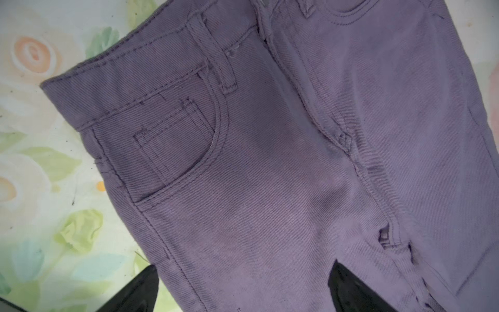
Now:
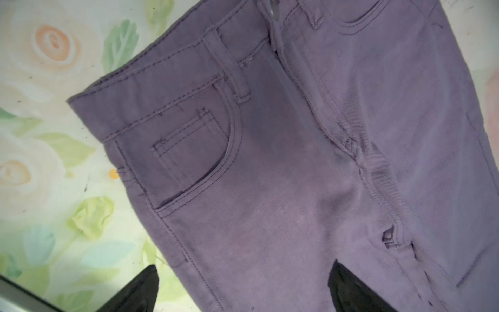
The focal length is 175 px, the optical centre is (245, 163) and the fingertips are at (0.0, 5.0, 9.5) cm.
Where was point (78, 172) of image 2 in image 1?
[64, 186]
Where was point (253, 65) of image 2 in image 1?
[240, 54]
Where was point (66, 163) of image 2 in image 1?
[52, 178]
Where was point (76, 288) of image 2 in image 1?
[68, 302]
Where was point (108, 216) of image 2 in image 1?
[97, 229]
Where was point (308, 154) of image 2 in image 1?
[298, 149]
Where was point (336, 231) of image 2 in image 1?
[328, 230]
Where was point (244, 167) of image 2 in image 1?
[230, 161]
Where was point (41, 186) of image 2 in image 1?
[27, 202]
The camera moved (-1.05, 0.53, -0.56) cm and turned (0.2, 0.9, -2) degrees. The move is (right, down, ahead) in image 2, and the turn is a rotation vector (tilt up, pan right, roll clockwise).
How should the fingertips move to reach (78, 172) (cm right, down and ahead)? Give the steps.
Same point in image 1: (64, 186)
Lens distortion: small
Corrected for the turn = (64, 186) rotated by (-0.2, -0.9, 2) degrees = (57, 181)
Shift in x = 57 − 78 = -21 px
Pixels from centre = 57 − 245 = -188 px
Depth = (focal length × move right − pixels from centre × move ahead) / shift = (175 × (-1.05) − (-188) × (-0.56)) / (-21) = (-183.75 − 105.28) / (-21) = -289.03 / (-21) = 13.8 cm
Right of the camera = (x − centre x) × depth / focal length = (78 − 245) × 13.8 / 175 = -13.2 cm
Down from the camera = (y − centre y) × depth / focal length = (172 − 163) × 13.8 / 175 = 0.7 cm
From the fingertips = (right, down, depth) − fingertips = (-13.2, 0.7, 13.8) − (0.0, 5.0, 9.5) = (-13.2, -4.3, 4.3) cm
Would closing now pinch that exact spot? no
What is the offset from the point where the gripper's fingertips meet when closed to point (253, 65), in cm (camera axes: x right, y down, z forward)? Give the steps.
Same point in image 1: (240, 54)
Lens distortion: small, but non-square pixels can throw off triangulation
Depth ≈ 16.3 cm
Right of the camera ≈ 0.8 cm
Down from the camera ≈ -8.6 cm
From the fingertips = (right, down, depth) − fingertips = (0.8, -8.6, 16.3) − (0.0, 5.0, 9.5) = (0.8, -13.6, 6.8) cm
Would closing now pinch that exact spot? no
